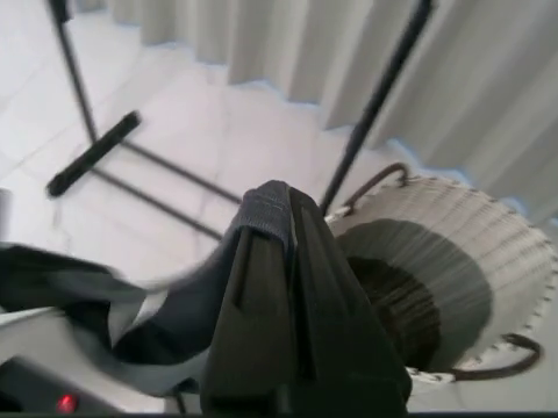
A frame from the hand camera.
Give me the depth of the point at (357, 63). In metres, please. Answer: 1.22 m
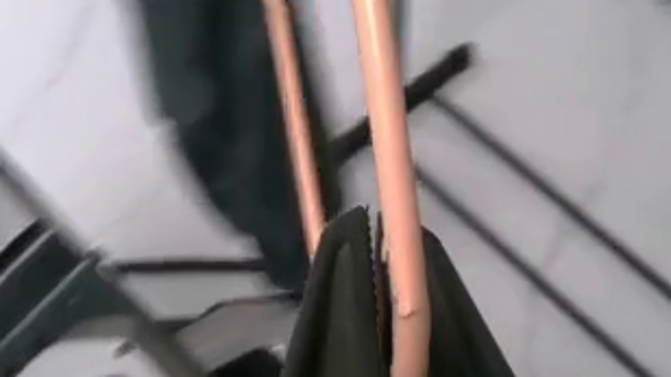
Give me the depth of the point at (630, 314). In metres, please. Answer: 1.15 m
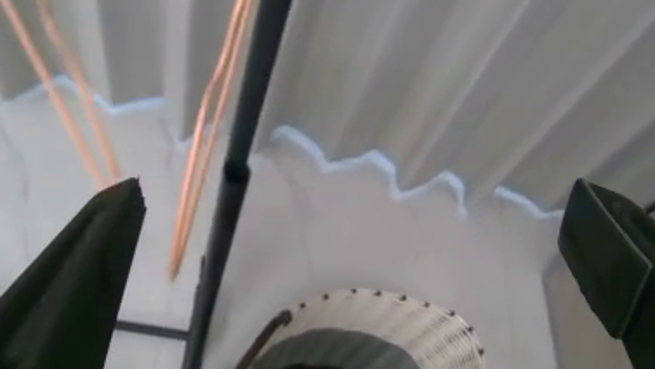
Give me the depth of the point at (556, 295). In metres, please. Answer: 1.43 m
